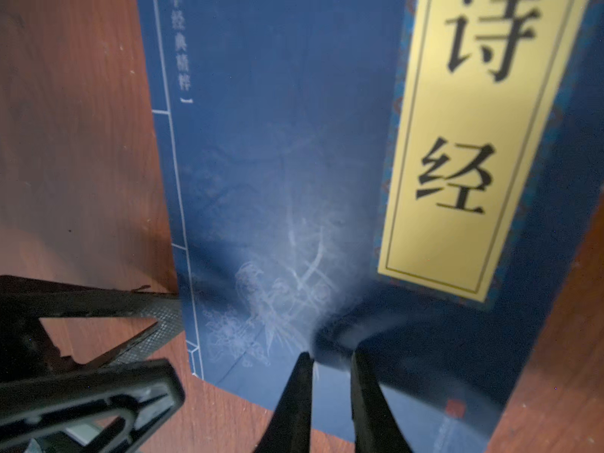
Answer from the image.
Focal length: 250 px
Tell me the horizontal and vertical moves to align the end effector with the blue book.
right 1.4 cm; up 7.5 cm
How far back from the lens is the blue book?
about 7.0 cm
